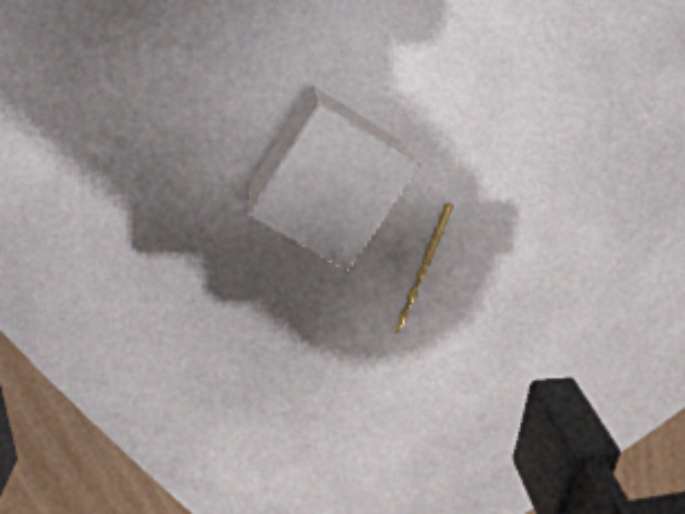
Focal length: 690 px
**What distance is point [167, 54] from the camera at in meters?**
~0.206m

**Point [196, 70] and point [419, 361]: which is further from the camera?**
point [419, 361]

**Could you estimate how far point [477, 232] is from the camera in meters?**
~0.241m

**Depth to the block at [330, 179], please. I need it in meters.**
~0.195m

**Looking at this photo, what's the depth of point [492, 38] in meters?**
~0.215m

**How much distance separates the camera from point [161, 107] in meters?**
~0.213m

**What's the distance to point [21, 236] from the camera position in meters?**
~0.224m

